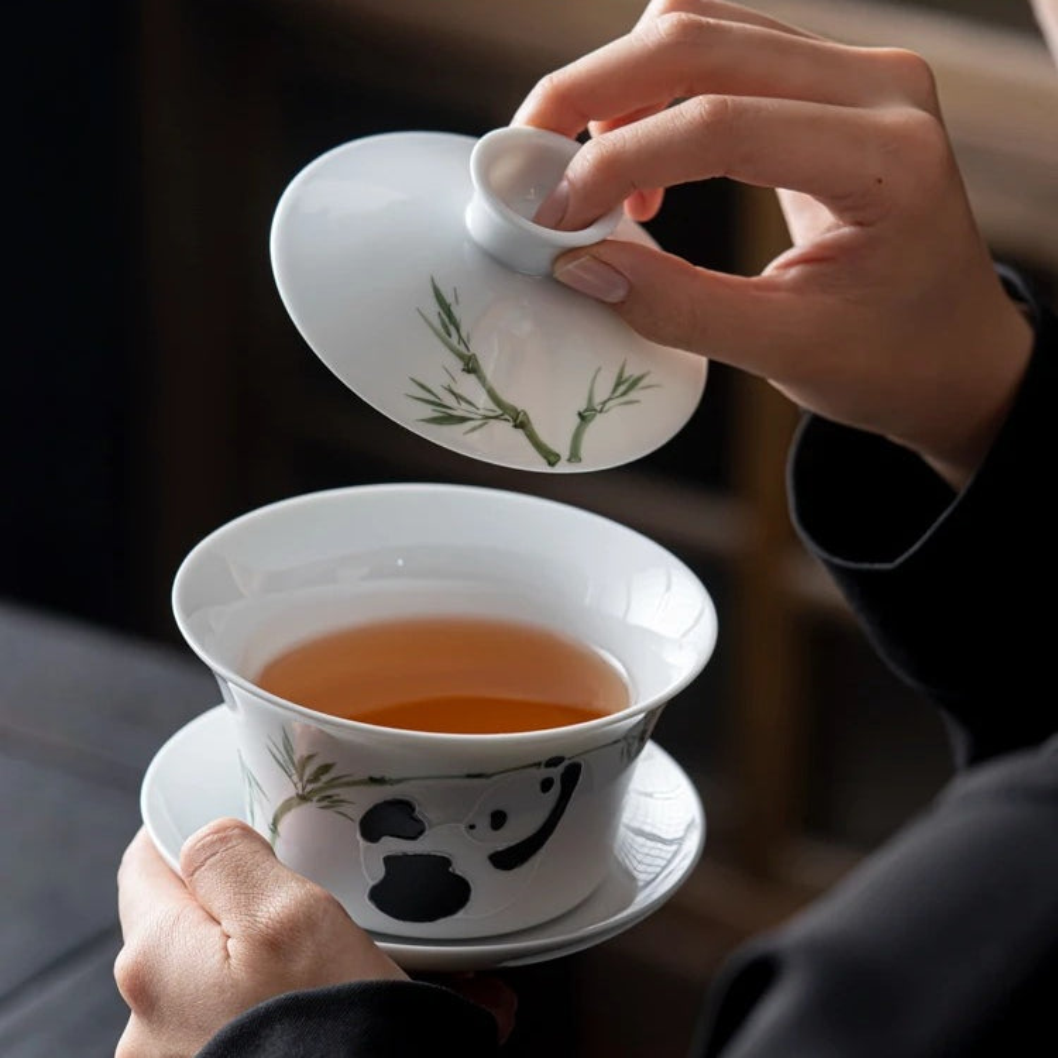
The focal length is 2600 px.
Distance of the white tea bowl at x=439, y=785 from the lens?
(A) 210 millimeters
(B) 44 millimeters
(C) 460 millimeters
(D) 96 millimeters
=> (C)
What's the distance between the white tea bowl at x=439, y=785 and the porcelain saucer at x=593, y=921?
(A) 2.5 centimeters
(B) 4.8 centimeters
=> (B)
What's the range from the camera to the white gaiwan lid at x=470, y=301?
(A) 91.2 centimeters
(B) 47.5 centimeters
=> (B)
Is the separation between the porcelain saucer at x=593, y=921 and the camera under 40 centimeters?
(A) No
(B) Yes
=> (A)
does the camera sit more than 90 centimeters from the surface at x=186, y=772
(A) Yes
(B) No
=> (B)
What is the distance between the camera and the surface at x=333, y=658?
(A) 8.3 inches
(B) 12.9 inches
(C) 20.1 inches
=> (C)
